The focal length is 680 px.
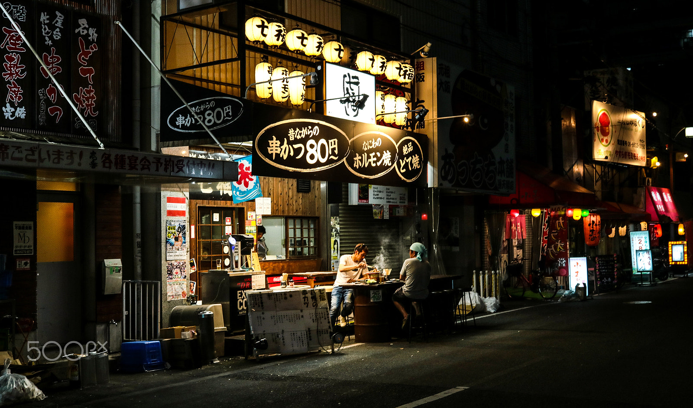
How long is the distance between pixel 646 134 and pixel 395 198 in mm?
22910

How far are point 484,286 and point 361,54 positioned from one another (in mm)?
7542

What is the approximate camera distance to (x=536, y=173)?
79.0ft

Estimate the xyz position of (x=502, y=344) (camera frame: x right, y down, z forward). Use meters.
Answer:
(2.90, 2.61, 12.54)

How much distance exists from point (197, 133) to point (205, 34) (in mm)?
2970

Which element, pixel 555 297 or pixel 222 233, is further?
pixel 555 297

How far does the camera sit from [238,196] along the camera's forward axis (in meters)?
14.2

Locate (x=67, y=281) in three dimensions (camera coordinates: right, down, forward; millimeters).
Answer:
(-5003, 1392, 12125)

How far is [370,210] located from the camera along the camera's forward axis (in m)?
19.6

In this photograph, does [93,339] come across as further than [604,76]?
No

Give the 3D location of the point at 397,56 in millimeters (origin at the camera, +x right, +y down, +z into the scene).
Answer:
(1387, -3979, 18250)

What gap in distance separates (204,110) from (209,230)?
3336mm

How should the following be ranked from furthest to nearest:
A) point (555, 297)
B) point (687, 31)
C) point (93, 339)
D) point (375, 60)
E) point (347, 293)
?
point (687, 31) > point (555, 297) > point (375, 60) > point (347, 293) > point (93, 339)

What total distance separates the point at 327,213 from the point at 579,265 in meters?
9.37

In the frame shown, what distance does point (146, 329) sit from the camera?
40.7ft

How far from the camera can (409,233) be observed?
20.8 meters

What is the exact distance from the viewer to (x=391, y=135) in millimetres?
16625

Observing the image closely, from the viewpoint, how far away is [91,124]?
472 inches

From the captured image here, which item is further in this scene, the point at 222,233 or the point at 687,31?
the point at 687,31

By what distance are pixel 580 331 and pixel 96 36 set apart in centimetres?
1105

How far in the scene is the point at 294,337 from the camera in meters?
12.0

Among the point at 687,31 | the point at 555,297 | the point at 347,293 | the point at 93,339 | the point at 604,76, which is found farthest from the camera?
the point at 687,31

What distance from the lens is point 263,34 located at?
13.6 metres
